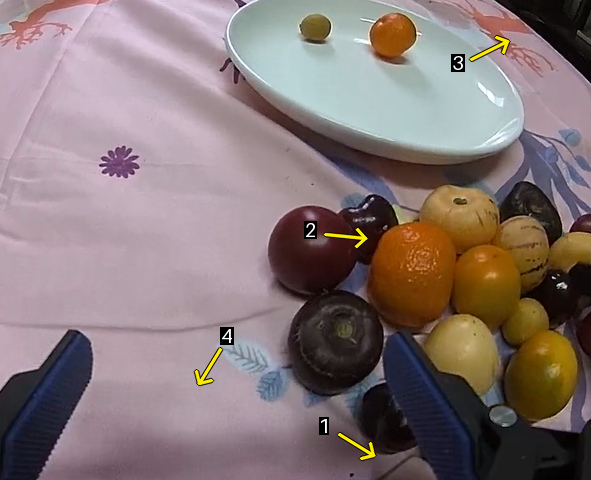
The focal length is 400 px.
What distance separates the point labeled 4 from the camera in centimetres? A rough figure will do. about 16 cm
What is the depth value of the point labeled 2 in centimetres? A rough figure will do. about 19 cm
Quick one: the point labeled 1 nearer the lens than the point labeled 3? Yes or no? yes
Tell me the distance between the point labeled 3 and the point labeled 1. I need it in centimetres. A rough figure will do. about 53 cm
